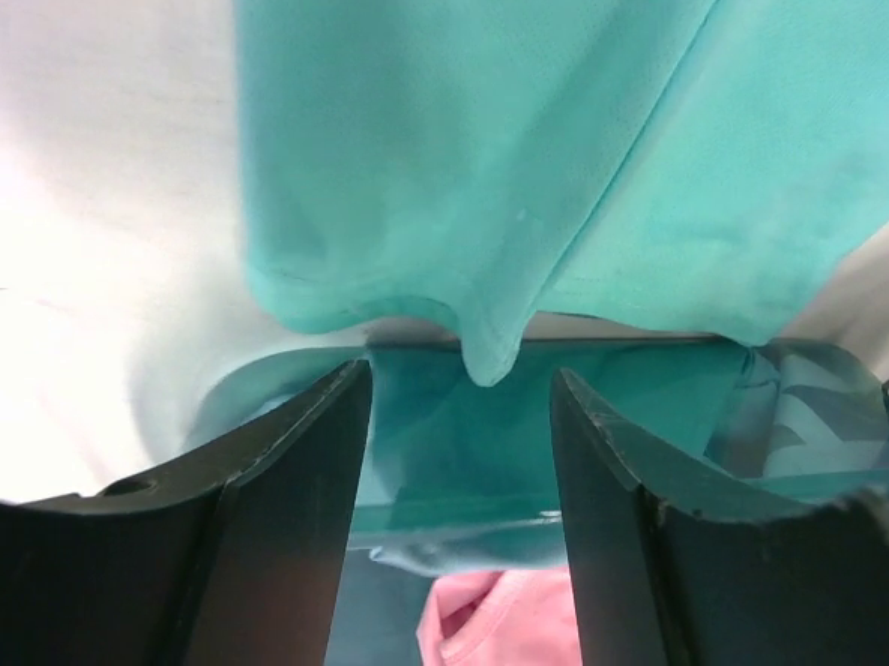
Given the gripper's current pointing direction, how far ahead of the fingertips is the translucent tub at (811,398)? About 4.2 cm
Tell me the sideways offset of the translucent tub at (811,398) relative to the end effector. 13.7 cm right
